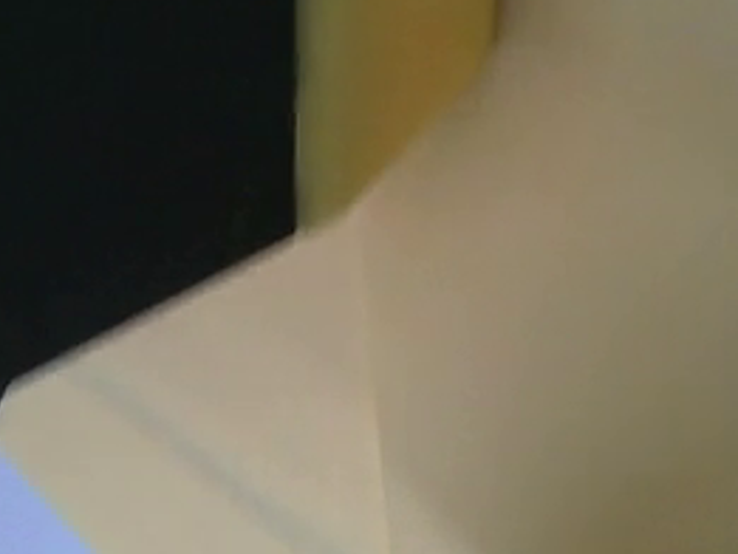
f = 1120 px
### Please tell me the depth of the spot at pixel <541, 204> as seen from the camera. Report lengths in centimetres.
I'd estimate 12.1 centimetres.

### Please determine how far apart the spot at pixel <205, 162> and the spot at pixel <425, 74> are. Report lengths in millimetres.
approx 28 millimetres

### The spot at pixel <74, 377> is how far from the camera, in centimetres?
Maybe 15.2 centimetres.

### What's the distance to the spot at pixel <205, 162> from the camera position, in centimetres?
Its depth is about 8.7 centimetres.

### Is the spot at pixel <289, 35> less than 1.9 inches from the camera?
No.

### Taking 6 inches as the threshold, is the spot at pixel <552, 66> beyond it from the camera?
No.

